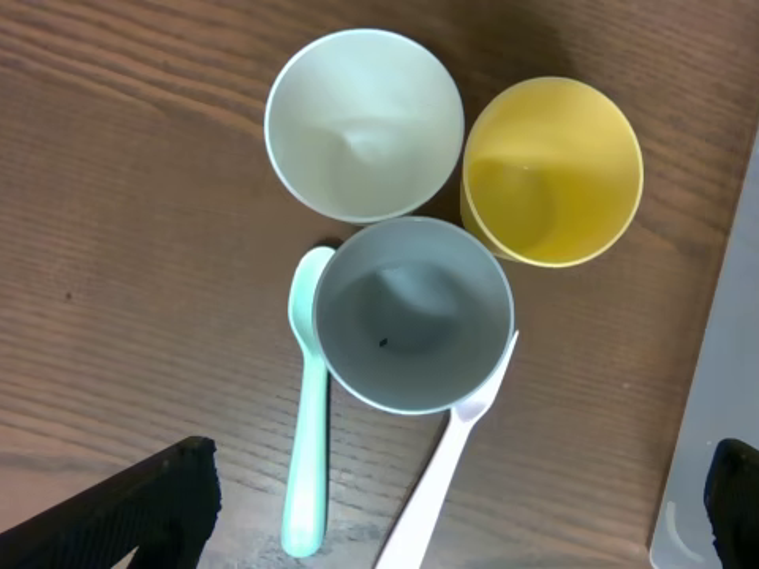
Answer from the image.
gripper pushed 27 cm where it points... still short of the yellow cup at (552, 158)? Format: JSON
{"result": false}
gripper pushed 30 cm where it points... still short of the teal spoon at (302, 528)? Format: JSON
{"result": false}
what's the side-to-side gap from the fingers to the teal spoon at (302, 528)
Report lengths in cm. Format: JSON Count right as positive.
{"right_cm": -7.9}
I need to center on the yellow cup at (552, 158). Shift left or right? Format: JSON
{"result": "right"}
